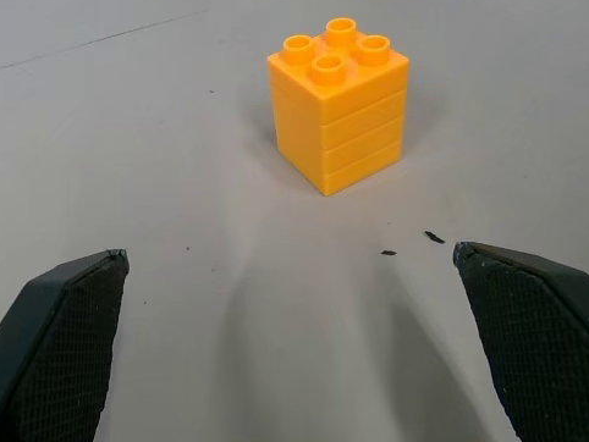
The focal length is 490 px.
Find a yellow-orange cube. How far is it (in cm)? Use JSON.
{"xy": [336, 104], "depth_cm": 13.8}
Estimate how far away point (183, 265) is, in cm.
14.8
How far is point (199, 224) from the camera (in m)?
0.160
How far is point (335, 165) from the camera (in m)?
0.151
